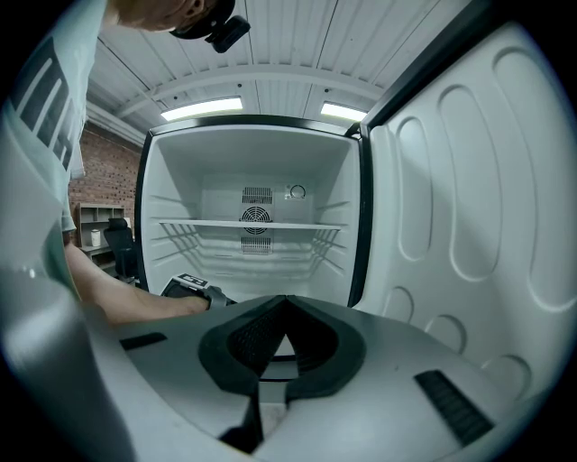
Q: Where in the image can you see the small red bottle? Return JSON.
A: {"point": null}
Q: Is it the point at 260,230 or the point at 334,236 that's closer to the camera? Return JSON.
A: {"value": "point at 334,236"}
Q: Where in the image do you see the open fridge, and how far from the camera (in cm)? Return JSON.
A: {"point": [253, 190], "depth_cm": 39.2}
